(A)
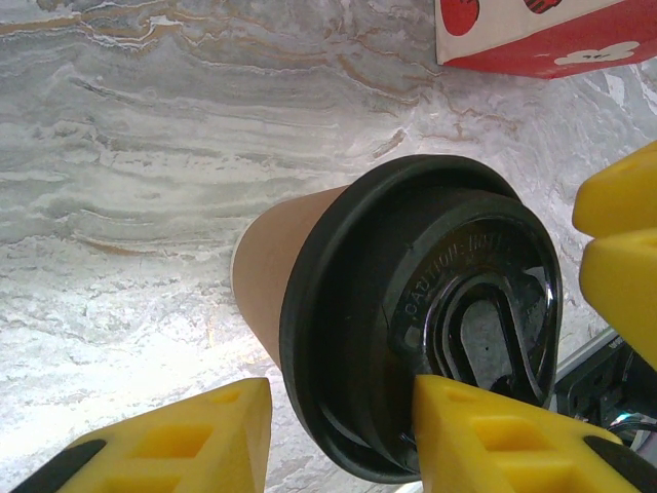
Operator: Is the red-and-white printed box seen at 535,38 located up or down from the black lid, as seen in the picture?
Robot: up
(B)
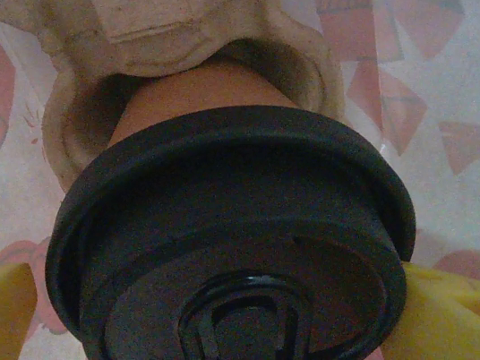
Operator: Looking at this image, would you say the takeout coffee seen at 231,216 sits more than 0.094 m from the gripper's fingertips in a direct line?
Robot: no
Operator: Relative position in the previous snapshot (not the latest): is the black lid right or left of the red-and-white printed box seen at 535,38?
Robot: left
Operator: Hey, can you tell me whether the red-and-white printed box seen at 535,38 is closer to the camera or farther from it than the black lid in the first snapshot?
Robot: farther
